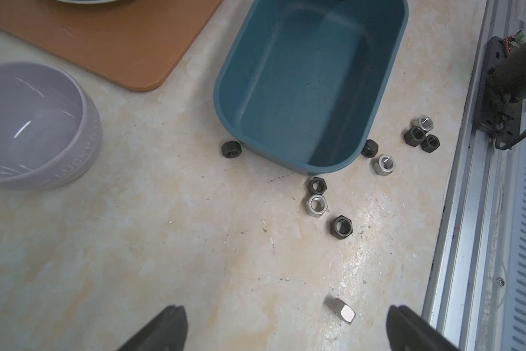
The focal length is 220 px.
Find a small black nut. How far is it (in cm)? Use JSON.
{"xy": [232, 149], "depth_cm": 25.7}
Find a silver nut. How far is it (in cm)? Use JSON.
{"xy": [317, 202], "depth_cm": 26.7}
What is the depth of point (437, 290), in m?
0.260
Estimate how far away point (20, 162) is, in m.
0.213
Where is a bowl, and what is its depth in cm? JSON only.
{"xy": [30, 122], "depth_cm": 22.1}
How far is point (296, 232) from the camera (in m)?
0.255
